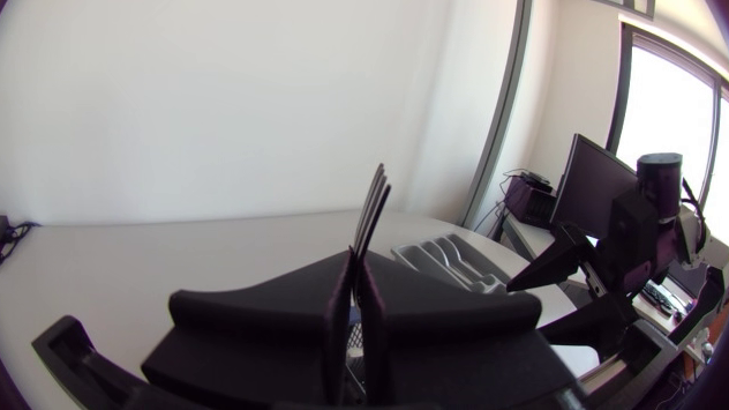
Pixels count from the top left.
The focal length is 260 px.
Estimate the camera's range to the point at (267,71). Answer: The point at (267,71) lies at roughly 56.3 cm from the camera.
Estimate depth: the point at (269,255). Answer: Relative to the camera, the point at (269,255) sits at a depth of 59.3 cm.
Give the depth of the point at (395,210) relative to the camera. Answer: The camera depth at the point at (395,210) is 101.1 cm.
Pick the nearer of the point at (352,140) and the point at (457,183). Answer: Comparing how far the point at (352,140) and the point at (457,183) are from the camera, the nearer is the point at (352,140).
Estimate the camera's range to the point at (538,209). Answer: From where the picture was taken, the point at (538,209) is about 120.7 cm away.
Is the point at (532,187) more distant from the camera than 200 cm? Yes or no? Answer: no
